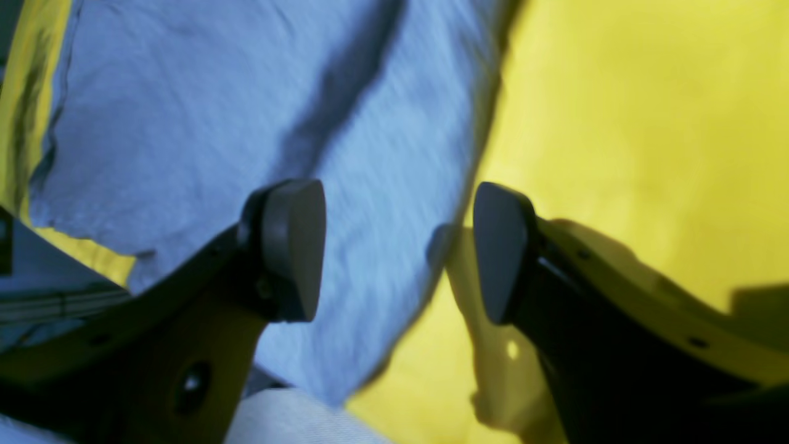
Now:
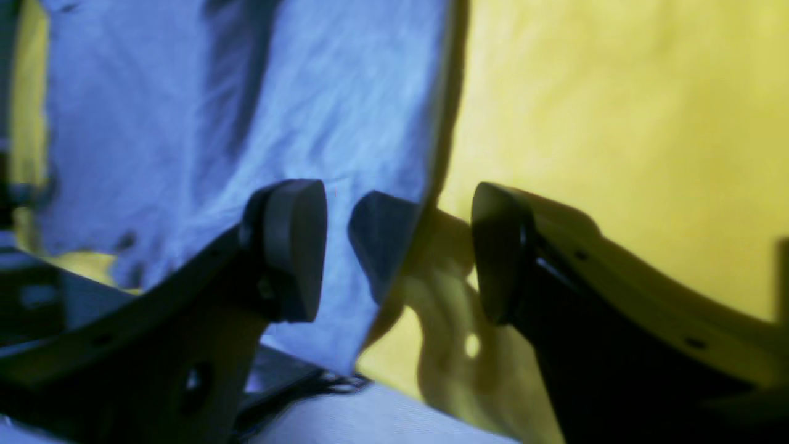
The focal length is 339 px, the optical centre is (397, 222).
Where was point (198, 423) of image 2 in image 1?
on the gripper
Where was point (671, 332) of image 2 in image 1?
on the gripper
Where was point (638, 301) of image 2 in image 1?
on the gripper
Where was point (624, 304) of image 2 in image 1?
on the gripper
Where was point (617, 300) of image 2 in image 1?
on the gripper
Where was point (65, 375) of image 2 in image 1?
on the gripper
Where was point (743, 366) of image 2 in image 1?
on the gripper
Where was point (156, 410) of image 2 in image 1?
on the gripper
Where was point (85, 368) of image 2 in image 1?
on the gripper
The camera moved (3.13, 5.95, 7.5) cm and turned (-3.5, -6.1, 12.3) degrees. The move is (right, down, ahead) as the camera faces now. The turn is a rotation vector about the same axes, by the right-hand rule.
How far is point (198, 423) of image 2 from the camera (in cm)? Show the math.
In image 1: it moves with the camera, so can't triangulate
Estimated depth ≈ 6.7 cm
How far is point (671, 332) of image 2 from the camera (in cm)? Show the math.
In image 1: it moves with the camera, so can't triangulate
Estimated depth ≈ 5.4 cm
